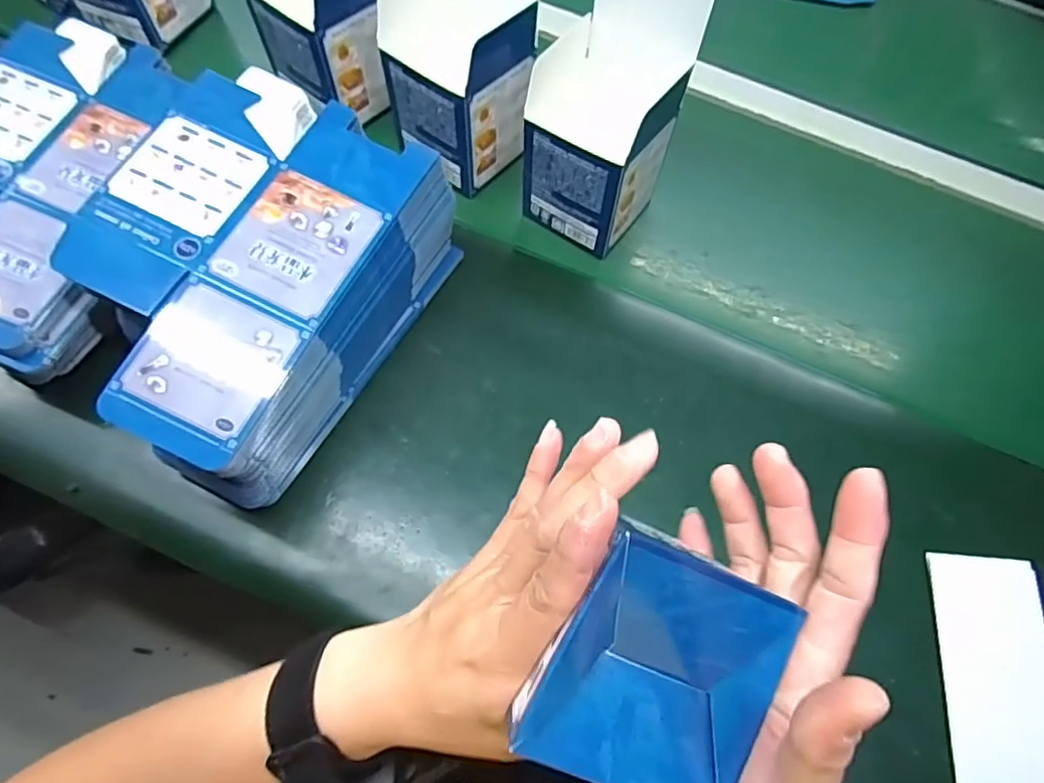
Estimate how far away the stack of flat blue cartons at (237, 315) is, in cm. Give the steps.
Endpoints: (346, 111), (109, 424)
Physical size ≈ 26.6 cm
Size in the image = √((346 - 109)² + (424 - 111)²) = 393 px
Focal length ≈ 590 px
Distance = focal length × physical size / size in the image = 590 × 26.6 / 393 = 39.9 cm
